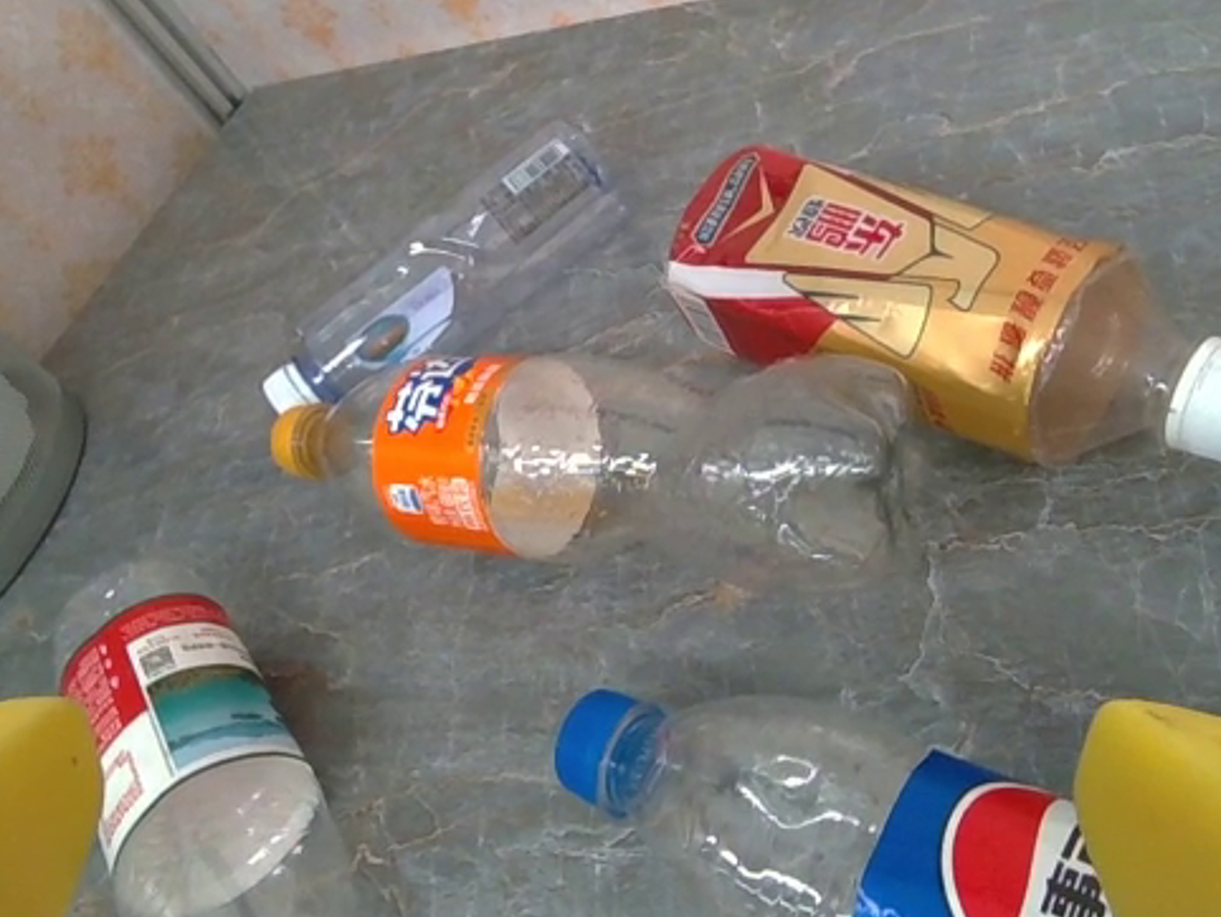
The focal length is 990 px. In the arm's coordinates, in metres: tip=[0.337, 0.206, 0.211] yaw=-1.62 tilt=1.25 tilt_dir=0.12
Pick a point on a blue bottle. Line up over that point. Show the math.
Blue bottle: pixel (958, 890)
Going straight down, the gripper lands: below the image
Error right in the image ≈ 0.012 m
Error up in the image ≈ 0.021 m
Image right, in the arm's axes = (cos(yaw), sin(yaw)) = (cos(-1.62), sin(-1.62)) = (-0.049, -0.999)
Image up, in the arm's axes = (-sin(yaw), cos(yaw)) = (0.999, -0.049)
Move = error right × image right + error up × image up = 0.012 × (-0.049, -0.999) + 0.021 × (0.999, -0.049) = (0.020, -0.013) m
New position = tip + move = (0.337, 0.206) + (0.020, -0.013) = (0.357, 0.193) m
Distance to move = √(0.020² + (-0.013)²) = 0.024 m
Lined up already (within 0.02 m)? 0.024 ≥ 0.02, so no
